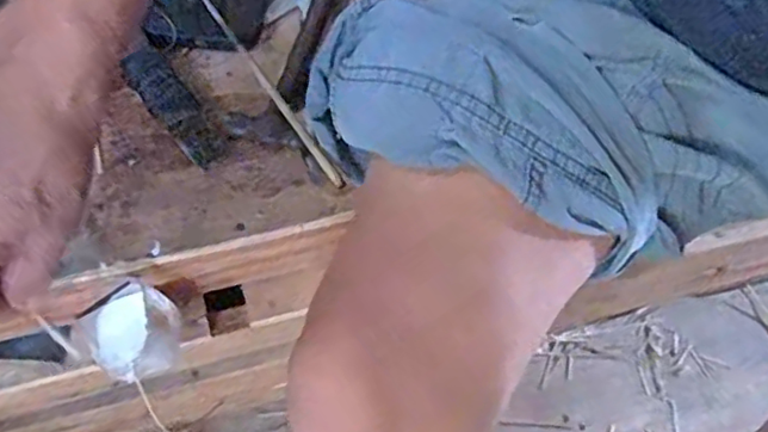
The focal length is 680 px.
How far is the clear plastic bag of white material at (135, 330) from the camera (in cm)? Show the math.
Edge pixels: (99, 366), (175, 304)
Real size ≈ 5.9 cm
Apparent size = √((175 - 99)² + (366 - 304)²) = 98 px
Depth = focal length · real size / apparent size = 680 · 5.9 / 98 = 40.9 cm
